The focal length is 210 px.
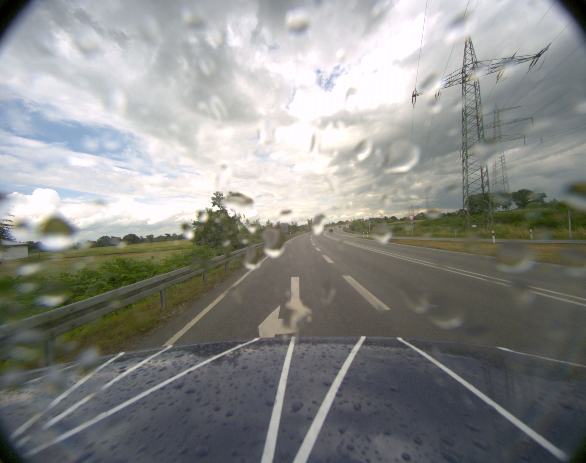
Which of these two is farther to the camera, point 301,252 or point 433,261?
point 301,252

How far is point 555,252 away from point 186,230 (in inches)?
1059

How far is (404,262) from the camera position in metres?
10.2

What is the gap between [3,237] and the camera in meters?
45.7

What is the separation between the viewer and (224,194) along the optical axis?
68789 mm

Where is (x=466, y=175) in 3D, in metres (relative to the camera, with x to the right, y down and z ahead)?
(27.69, -9.35, 32.96)

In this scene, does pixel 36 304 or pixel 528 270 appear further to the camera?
pixel 528 270

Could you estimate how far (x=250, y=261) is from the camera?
38.9 feet

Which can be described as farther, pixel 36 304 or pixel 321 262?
pixel 321 262

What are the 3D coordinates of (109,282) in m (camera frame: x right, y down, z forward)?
(-6.63, 1.73, 7.40)

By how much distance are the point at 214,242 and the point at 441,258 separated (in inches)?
692

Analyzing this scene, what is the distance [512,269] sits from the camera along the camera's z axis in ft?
25.7

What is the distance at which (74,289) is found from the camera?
6.67 m

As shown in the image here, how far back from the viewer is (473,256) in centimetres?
1142

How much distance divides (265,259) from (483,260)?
11201 millimetres

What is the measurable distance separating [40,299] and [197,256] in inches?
297

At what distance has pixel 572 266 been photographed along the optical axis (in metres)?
8.25

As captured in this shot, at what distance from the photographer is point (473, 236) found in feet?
94.3

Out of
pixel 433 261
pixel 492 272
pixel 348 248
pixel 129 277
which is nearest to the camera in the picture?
pixel 492 272

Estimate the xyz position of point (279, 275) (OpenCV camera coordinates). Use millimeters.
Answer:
(-578, 1586, 7910)

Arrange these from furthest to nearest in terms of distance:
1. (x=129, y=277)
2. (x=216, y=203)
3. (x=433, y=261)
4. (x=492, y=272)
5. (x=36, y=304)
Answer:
(x=216, y=203) > (x=433, y=261) > (x=129, y=277) > (x=492, y=272) > (x=36, y=304)

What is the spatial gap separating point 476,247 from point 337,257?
12482mm

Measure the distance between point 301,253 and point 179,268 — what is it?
815cm
